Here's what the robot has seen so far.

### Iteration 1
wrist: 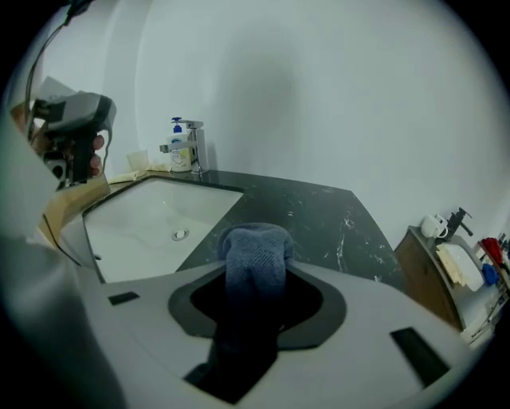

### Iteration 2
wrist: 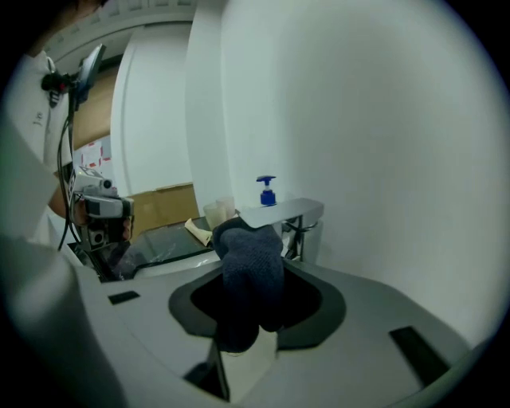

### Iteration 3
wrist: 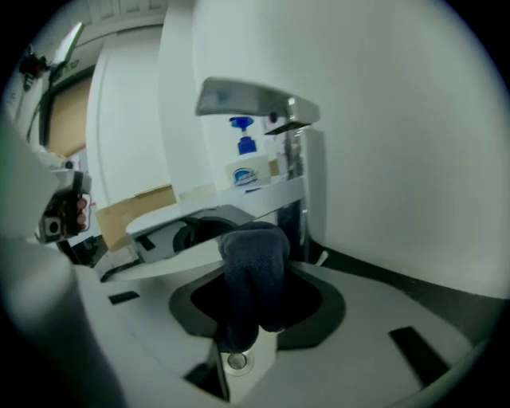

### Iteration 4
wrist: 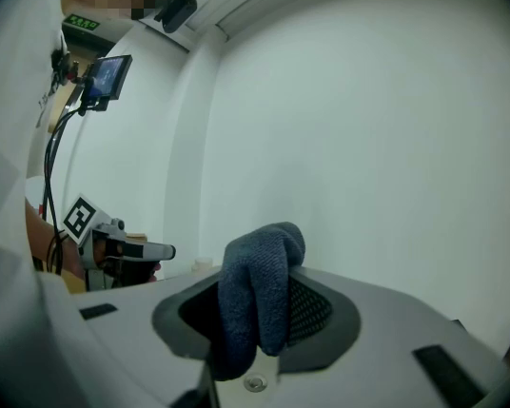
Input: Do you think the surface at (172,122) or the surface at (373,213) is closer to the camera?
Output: The surface at (373,213)
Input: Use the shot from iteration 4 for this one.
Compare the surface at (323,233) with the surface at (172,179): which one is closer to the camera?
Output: The surface at (323,233)
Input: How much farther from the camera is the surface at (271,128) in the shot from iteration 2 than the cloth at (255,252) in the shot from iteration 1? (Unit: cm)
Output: 18.1 cm
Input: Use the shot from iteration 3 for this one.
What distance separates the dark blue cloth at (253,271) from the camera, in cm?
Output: About 7.4 cm
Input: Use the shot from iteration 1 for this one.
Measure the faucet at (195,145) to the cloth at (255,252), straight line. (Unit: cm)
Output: About 38.3 cm
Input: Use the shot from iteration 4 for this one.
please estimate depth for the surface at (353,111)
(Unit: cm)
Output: About 35.1 cm
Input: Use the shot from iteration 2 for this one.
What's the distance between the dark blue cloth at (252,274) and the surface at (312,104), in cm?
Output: About 24.1 cm
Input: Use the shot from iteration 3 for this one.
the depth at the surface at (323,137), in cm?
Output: About 9.1 cm
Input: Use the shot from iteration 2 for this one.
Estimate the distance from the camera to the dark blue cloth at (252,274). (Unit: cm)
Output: About 7.1 cm
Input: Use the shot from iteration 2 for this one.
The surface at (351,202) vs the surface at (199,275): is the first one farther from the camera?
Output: Yes
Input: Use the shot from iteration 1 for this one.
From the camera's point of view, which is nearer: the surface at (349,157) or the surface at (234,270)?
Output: The surface at (234,270)
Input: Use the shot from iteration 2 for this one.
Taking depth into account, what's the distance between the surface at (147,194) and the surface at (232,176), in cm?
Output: About 67.3 cm
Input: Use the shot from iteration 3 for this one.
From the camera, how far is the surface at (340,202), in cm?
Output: About 14.5 cm
